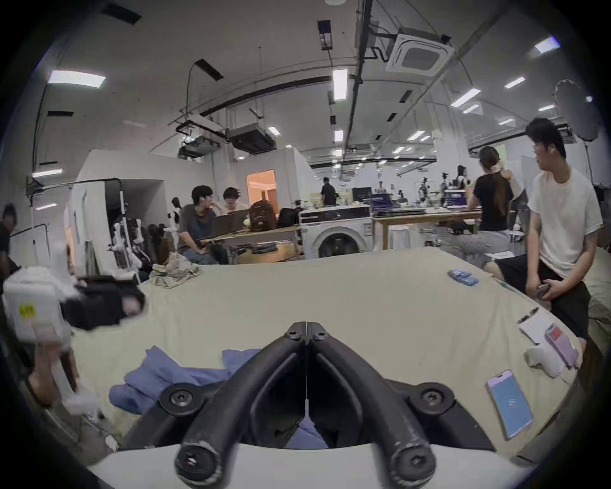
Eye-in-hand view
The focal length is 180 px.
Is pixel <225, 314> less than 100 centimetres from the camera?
yes
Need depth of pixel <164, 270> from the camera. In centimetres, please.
90.1 centimetres
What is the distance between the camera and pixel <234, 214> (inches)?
68.8 inches
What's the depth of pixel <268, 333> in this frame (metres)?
0.452 metres
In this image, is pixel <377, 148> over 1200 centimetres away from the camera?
no
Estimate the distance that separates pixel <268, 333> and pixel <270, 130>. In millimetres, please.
8571 millimetres
